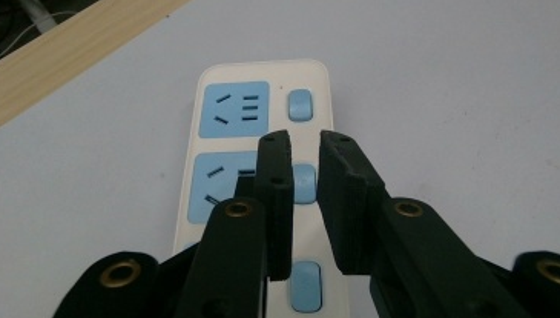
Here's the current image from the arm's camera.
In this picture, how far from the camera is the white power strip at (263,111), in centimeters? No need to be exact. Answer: 17 cm
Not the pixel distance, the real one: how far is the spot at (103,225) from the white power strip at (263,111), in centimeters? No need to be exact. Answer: 10 cm
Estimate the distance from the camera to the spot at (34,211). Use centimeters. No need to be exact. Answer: 18 cm
